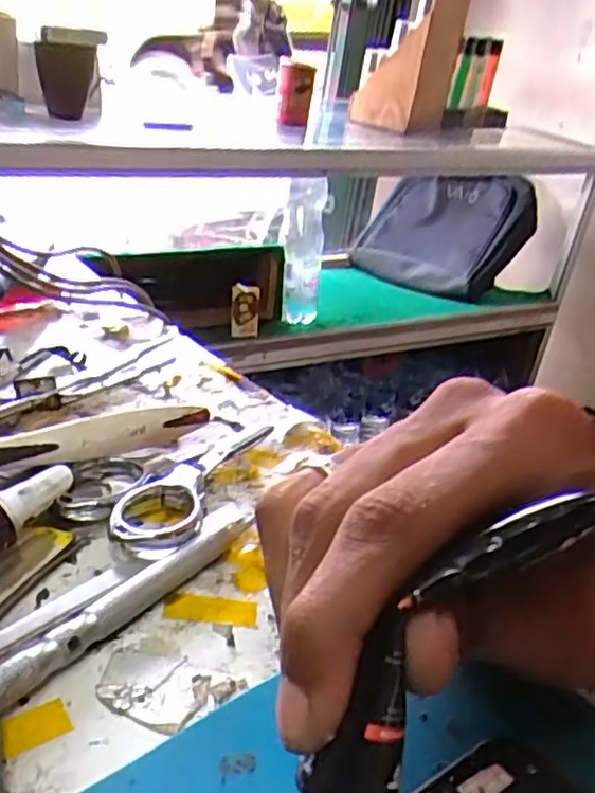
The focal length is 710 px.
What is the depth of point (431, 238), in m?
1.576
